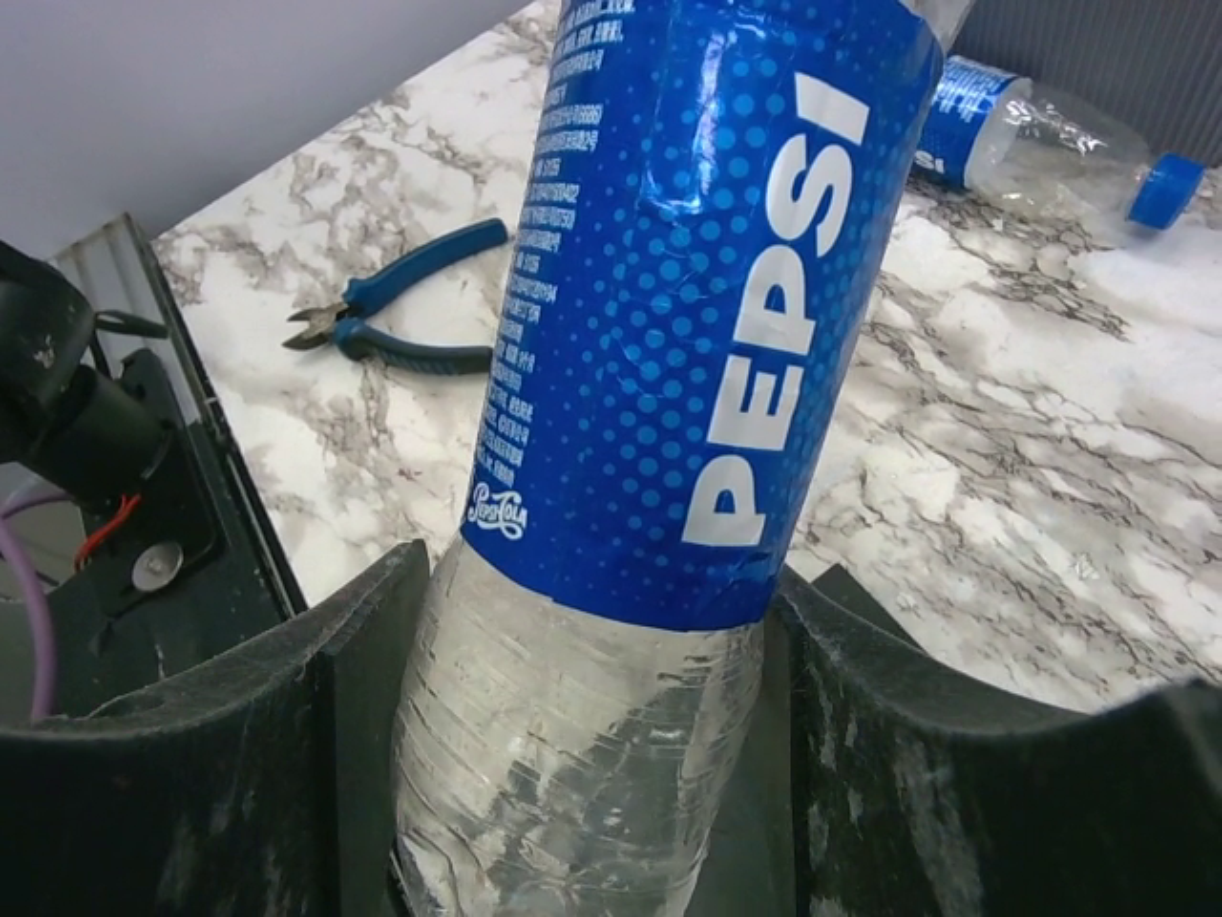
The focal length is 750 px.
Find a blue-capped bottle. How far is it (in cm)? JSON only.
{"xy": [1007, 138], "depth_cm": 36.3}
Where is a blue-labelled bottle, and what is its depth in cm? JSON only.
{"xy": [728, 142], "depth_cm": 8.3}
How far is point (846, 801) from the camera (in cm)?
8.4
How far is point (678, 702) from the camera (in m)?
0.10
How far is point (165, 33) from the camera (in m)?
0.55
